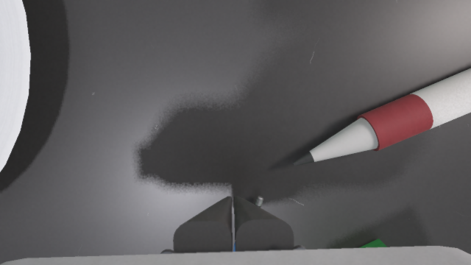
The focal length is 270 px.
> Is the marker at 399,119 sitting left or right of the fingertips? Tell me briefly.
Should be right.
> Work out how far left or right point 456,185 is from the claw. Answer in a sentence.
It comes to 0.117 m right.
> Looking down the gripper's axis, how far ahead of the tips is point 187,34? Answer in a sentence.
I'd say 0.010 m.
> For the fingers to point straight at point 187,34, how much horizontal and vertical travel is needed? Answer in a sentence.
I'd say 0.022 m left and 0.086 m up.
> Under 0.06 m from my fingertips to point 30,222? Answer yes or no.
no
